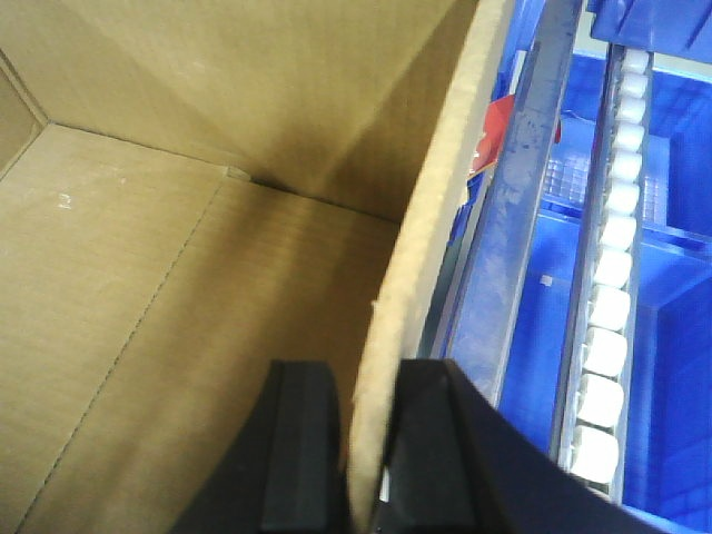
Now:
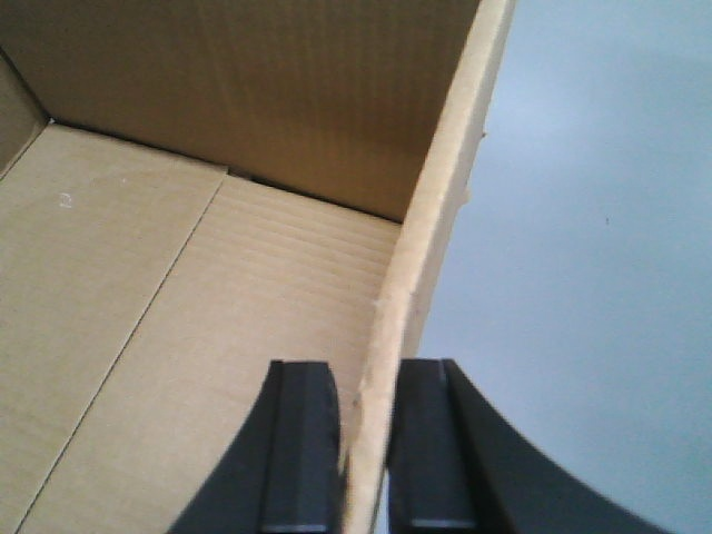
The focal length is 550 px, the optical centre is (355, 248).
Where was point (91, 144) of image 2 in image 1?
[90, 144]
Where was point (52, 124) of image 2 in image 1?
[51, 124]
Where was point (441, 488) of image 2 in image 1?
on the gripper
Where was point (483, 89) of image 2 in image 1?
[481, 91]
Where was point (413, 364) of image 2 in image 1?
on the gripper
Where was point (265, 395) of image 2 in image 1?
on the gripper
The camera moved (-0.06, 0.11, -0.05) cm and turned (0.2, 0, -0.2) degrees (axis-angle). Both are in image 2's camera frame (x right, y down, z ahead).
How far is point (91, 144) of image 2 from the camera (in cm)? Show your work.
In image 1: (90, 144)
Lens distortion: small
Without the rotation = (90, 144) rotated by (-0.2, 0, 0.2) degrees = (91, 145)
Parallax in y = 145 - 144 = 1 px, too small to triangulate
Depth ~ 37.7 cm
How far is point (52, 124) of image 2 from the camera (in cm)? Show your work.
In image 1: (51, 124)
Lens distortion: small
Without the rotation = (51, 124) rotated by (-0.2, 0, 0.2) degrees = (52, 125)
Parallax in y = 125 - 124 = 1 px, too small to triangulate
Depth ~ 38.6 cm
